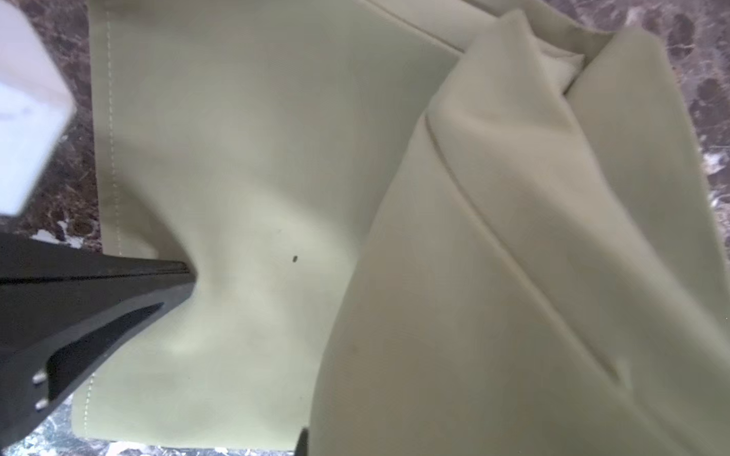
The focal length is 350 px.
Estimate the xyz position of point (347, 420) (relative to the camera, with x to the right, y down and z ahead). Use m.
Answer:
(-0.004, 0.042, 0.078)

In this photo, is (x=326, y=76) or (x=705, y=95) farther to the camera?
(x=705, y=95)

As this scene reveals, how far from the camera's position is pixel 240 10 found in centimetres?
14.3

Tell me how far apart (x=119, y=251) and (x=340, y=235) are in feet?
0.34

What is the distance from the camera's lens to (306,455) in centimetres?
7.4

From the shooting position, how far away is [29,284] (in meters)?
0.10

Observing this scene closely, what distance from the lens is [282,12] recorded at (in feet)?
0.48

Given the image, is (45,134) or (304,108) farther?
(304,108)

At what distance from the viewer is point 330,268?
167 millimetres

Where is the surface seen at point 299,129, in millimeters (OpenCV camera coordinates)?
(-30, -40, 153)

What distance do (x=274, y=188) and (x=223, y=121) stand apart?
0.111ft

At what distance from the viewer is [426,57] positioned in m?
0.16

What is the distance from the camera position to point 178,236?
5.99 inches

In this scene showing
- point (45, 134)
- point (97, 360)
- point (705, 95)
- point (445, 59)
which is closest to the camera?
point (45, 134)

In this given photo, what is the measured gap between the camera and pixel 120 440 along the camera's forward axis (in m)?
0.17

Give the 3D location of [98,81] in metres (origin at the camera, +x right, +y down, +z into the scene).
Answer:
(-0.110, -0.057, 0.138)

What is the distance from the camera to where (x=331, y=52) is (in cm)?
15.2

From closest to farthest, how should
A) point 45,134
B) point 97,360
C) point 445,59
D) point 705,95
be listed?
point 45,134 < point 97,360 < point 445,59 < point 705,95

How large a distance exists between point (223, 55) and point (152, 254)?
0.09 m

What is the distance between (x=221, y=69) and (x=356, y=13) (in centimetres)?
6.2

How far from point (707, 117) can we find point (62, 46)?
31.1 centimetres

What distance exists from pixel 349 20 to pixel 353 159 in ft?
0.18

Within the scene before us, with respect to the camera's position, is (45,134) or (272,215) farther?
(272,215)
